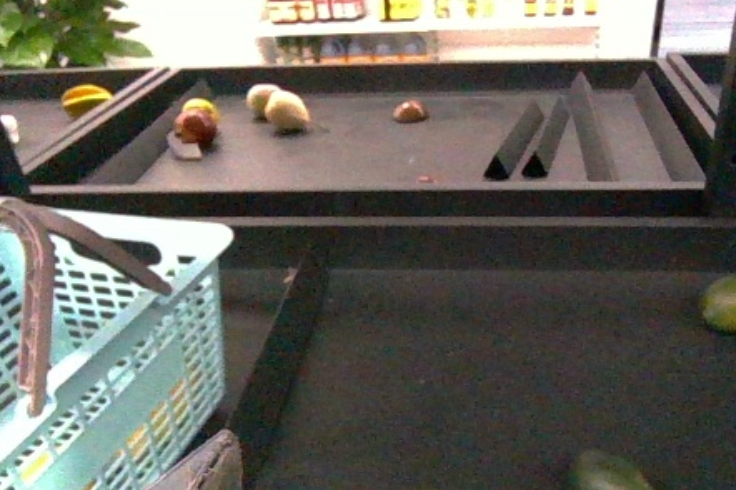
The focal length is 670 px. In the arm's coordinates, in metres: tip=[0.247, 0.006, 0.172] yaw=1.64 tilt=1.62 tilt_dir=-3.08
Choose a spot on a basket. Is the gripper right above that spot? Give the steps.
Basket: pixel (19, 482)
Where the gripper would land: below the picture
Gap right in the picture ≈ -0.289 m
Gap up in the picture ≈ 0.238 m
Picture right, in the arm's axes = (cos(yaw), sin(yaw)) = (cos(1.64), sin(1.64)) = (-0.069, 0.998)
Picture up, in the arm's axes = (-sin(yaw), cos(yaw)) = (-0.998, -0.069)
Move = gap right · picture right + gap up · picture up = -0.289 · (-0.069, 0.998) + 0.238 · (-0.998, -0.069) = (-0.218, -0.305) m
Target = tip + move = (0.247, 0.006) + (-0.218, -0.305) = (0.029, -0.299) m
Length of the move = √((-0.218)² + (-0.305)²) = 0.375 m
Lined up (within 0.02 m)? 0.375 ≥ 0.02, so no
